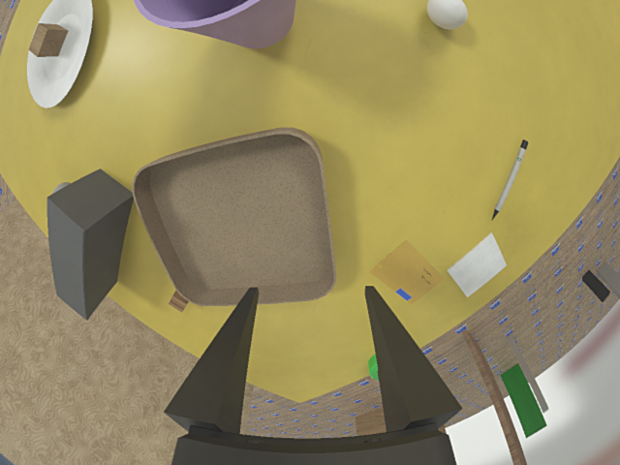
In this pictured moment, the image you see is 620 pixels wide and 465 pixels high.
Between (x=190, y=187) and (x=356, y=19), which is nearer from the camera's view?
(x=356, y=19)

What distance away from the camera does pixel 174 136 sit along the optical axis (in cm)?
19.6

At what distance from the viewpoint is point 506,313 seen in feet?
4.25

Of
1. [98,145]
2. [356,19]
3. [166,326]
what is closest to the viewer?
[356,19]

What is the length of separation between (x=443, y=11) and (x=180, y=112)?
0.775 ft

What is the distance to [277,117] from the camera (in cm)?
19.1

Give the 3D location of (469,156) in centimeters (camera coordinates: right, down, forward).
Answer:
(15.5, -7.4, 20.0)

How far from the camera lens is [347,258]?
25.9 centimetres

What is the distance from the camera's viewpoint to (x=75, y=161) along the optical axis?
0.657 feet

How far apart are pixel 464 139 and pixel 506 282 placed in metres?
0.23

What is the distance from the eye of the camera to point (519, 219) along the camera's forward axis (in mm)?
230

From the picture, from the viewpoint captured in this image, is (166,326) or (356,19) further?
(166,326)

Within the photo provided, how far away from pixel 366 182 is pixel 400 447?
0.20 m

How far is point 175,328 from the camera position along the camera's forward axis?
334 mm

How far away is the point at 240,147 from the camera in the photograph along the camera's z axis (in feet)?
0.66

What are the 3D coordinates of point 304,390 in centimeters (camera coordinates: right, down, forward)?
(-1.0, 30.9, 41.8)

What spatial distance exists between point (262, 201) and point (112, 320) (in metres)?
0.56
